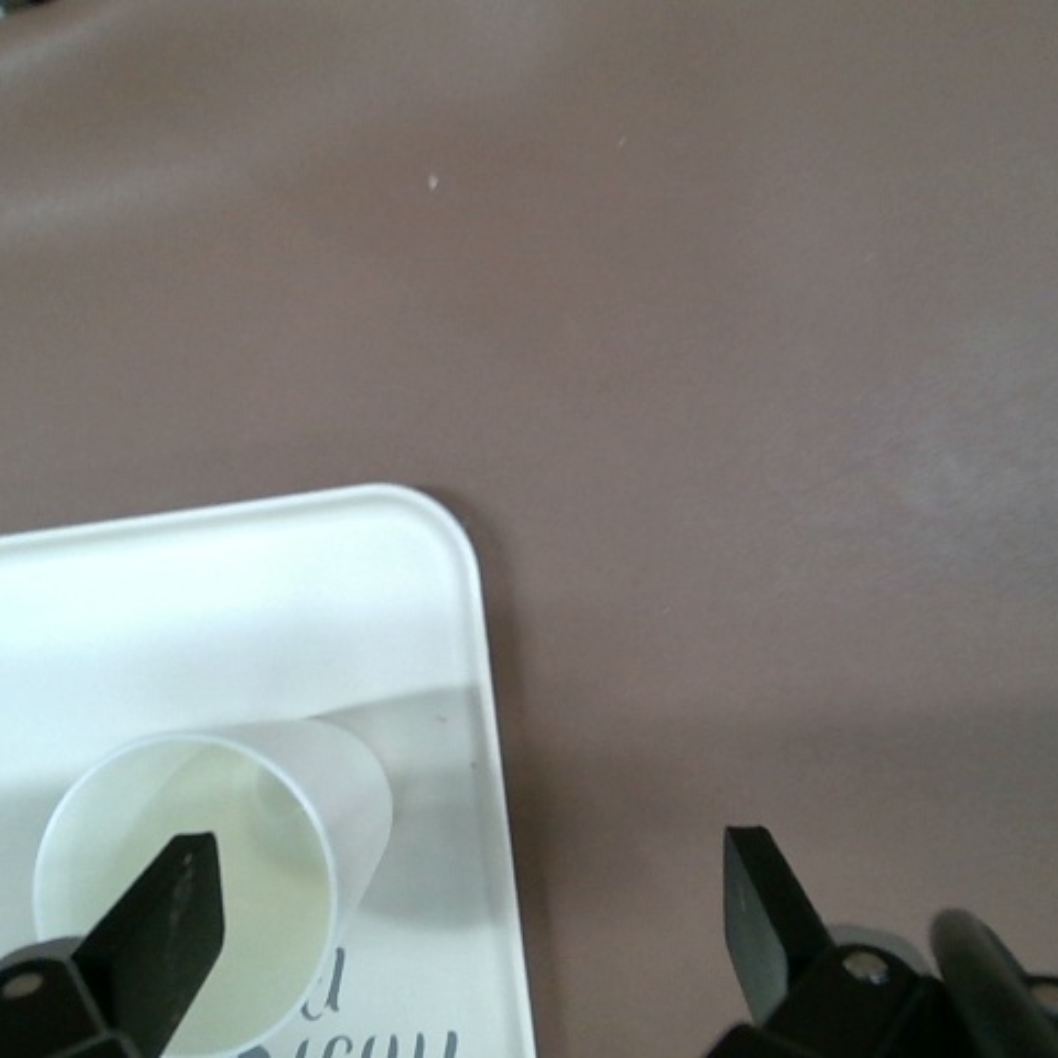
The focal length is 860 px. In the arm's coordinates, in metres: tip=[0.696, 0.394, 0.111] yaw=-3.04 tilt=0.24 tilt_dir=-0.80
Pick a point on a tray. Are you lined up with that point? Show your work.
Tray: at (16, 655)
Where the gripper would land: (544, 741)
Offset right in the image ≈ -0.187 m
Offset up in the image ≈ 0.027 m
Image right, in the arm's axes = (cos(yaw), sin(yaw)) = (cos(-3.04), sin(-3.04)) = (-0.995, -0.101)
Image up, in the arm's axes = (-sin(yaw), cos(yaw)) = (0.101, -0.995)
Move = offset right * image right + offset up * image up = -0.187 * (-0.995, -0.101) + 0.027 * (0.101, -0.995) = (0.189, -0.008) m
Goal = tip + move = (0.696, 0.394) + (0.189, -0.008) = (0.885, 0.386) m
Distance to move = sqrt(0.189^2 + (-0.008)^2) = 0.189 m
Lined up (within 0.02 m)? 0.189 >= 0.02, so no
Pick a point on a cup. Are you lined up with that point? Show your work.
Cup: at (230, 776)
Where the gripper would land: (544, 741)
Offset right in the image ≈ -0.106 m
Offset up in the image ≈ -0.012 m
Image right, in the arm's axes = (cos(yaw), sin(yaw)) = (cos(-3.04), sin(-3.04)) = (-0.995, -0.101)
Image up, in the arm's axes = (-sin(yaw), cos(yaw)) = (0.101, -0.995)
Move = offset right * image right + offset up * image up = -0.106 * (-0.995, -0.101) + (-0.012) * (0.101, -0.995) = (0.104, 0.023) m
Goal = tip + move = (0.696, 0.394) + (0.104, 0.023) = (0.800, 0.417) m
Distance to move = sqrt(0.104^2 + 0.023^2) = 0.107 m
Lined up (within 0.02 m)? 0.107 >= 0.02, so no
